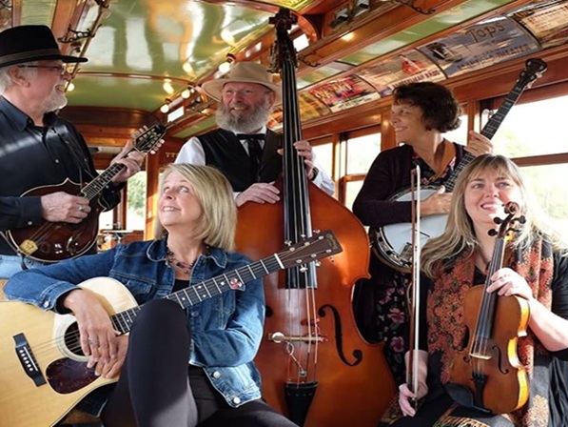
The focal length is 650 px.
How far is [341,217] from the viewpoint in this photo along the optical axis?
8.11 feet

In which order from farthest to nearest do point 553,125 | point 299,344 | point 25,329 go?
point 553,125
point 299,344
point 25,329

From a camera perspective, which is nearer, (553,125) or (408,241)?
(408,241)

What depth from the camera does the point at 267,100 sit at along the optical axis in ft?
9.71

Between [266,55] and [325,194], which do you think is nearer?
[325,194]

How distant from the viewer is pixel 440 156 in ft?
9.21

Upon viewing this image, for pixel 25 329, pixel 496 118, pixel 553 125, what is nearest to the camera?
pixel 25 329

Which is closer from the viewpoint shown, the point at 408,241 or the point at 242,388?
the point at 242,388

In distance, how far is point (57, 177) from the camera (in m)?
2.36

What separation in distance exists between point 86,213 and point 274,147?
93cm

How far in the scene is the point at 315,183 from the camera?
106 inches

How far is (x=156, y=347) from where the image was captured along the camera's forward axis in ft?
5.21

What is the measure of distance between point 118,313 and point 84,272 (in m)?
0.25

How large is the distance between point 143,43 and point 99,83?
2.26 meters

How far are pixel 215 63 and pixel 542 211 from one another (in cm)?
513

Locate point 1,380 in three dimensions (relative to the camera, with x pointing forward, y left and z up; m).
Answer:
(1.81, 0.80, -0.47)

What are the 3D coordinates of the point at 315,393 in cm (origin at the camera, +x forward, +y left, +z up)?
(225, -11, -62)

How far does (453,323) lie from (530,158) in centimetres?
246

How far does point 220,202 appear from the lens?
6.89ft

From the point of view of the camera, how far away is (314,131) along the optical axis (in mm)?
6926

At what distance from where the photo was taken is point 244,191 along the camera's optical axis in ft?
8.32

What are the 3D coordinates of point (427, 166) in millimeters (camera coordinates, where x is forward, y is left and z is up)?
(2772, -603, 198)

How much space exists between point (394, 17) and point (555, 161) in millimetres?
1299
